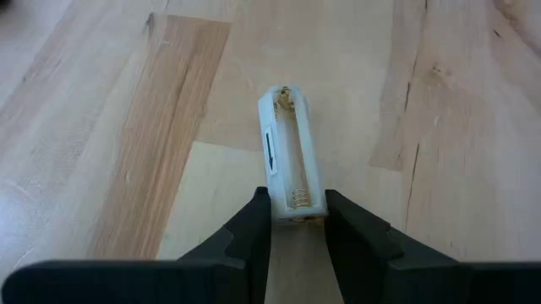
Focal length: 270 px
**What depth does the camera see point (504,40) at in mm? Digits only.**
146

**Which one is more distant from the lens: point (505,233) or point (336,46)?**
point (336,46)

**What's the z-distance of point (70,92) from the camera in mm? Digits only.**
130

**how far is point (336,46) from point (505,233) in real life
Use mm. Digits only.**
112

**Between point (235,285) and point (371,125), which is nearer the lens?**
point (235,285)

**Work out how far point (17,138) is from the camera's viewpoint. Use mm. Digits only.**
121

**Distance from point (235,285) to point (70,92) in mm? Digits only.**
133

